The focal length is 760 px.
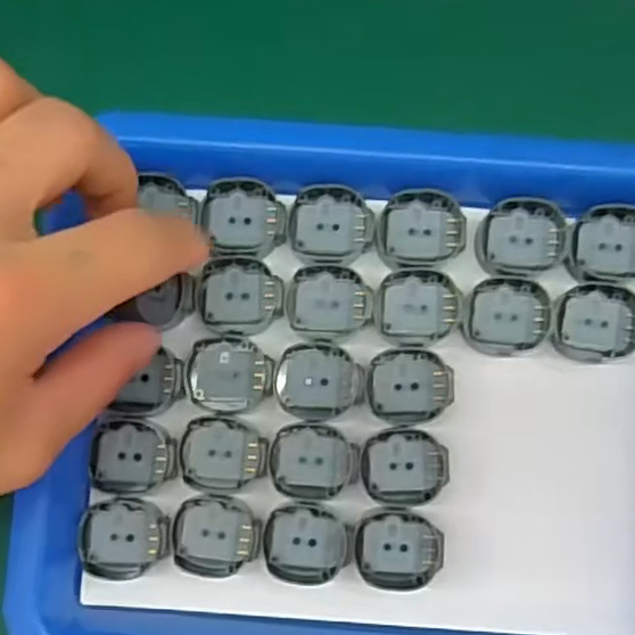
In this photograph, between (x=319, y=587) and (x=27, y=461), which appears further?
(x=319, y=587)

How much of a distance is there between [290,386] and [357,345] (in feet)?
0.084

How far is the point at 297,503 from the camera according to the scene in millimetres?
244

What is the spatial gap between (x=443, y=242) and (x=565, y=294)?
0.142ft

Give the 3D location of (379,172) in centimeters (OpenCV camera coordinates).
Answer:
(2.2, -5.1, 27.3)

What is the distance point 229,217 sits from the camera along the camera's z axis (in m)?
0.256

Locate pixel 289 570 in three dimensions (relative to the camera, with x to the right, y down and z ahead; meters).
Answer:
(-0.009, 0.081, 0.240)

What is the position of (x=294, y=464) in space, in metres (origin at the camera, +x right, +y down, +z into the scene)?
(-0.008, 0.048, 0.246)

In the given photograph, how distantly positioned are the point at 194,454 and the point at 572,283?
0.136 m

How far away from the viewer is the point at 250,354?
0.251 metres

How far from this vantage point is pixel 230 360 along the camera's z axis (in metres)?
0.250

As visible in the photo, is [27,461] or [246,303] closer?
[27,461]

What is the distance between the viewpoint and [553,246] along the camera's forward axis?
25.6cm

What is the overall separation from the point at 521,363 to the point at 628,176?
7.0 cm

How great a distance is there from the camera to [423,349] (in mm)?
249

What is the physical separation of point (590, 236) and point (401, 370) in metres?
0.077

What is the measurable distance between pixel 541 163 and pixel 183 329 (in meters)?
0.135

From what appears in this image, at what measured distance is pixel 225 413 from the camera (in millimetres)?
249

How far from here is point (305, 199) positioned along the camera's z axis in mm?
257

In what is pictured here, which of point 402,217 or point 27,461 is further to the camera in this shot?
point 402,217

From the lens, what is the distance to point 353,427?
0.811 ft
